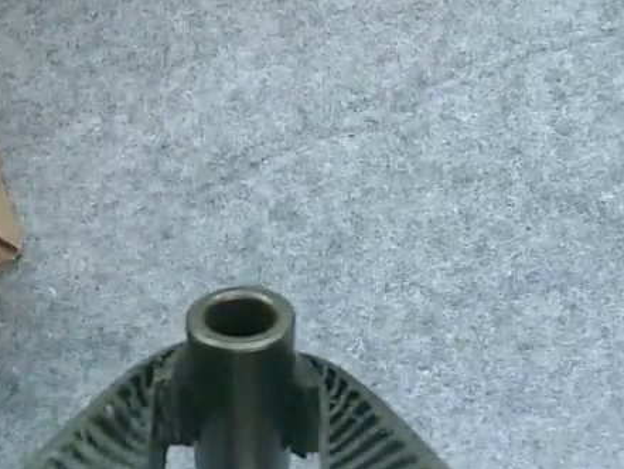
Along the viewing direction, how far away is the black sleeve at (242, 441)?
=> 11.2 cm
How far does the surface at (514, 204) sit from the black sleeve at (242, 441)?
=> 14.6 cm
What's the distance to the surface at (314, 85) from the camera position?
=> 24.7 cm
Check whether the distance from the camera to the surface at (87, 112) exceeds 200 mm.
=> yes
